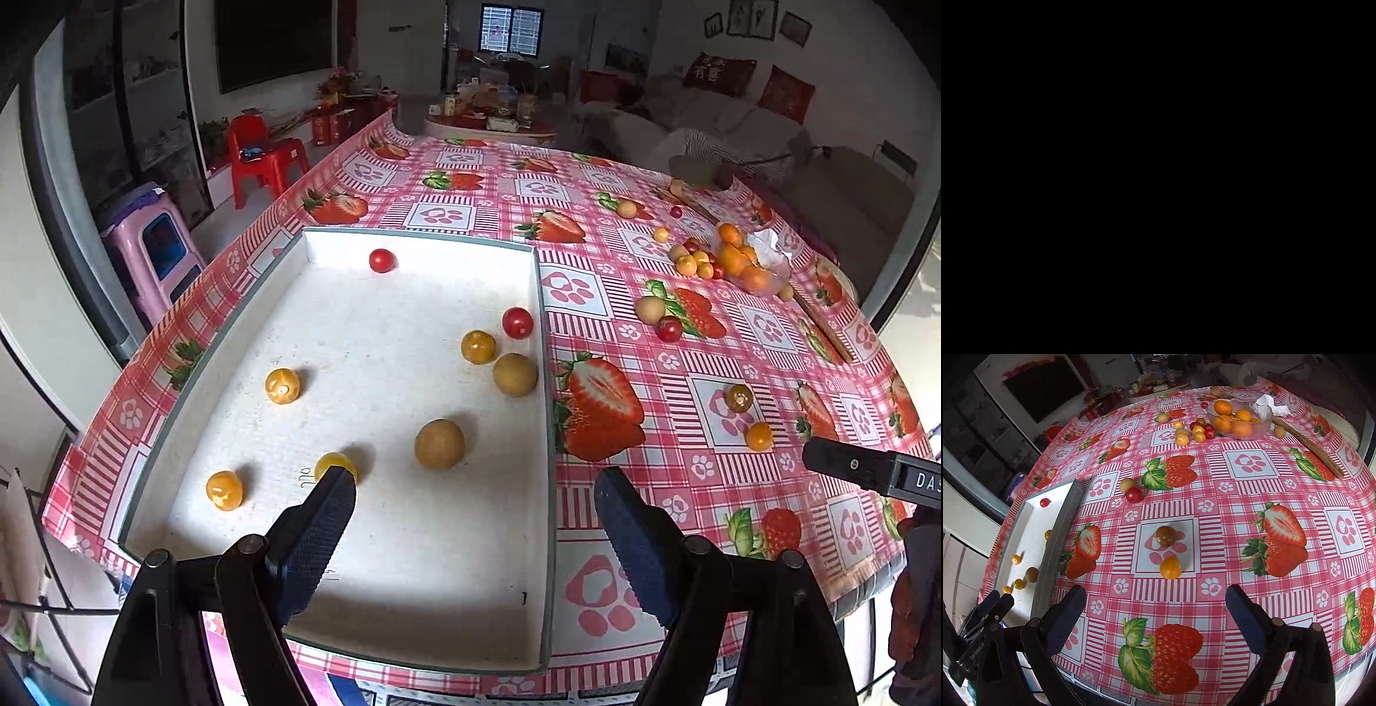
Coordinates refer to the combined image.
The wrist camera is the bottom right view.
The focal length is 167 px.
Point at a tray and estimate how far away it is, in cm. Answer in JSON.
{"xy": [1062, 527], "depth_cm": 23.7}
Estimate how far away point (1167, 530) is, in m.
0.172
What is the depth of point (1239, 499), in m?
0.179
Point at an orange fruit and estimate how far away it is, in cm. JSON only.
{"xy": [1170, 567], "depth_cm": 15.4}
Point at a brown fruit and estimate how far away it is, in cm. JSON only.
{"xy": [1165, 536], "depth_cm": 17.0}
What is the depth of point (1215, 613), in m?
0.136
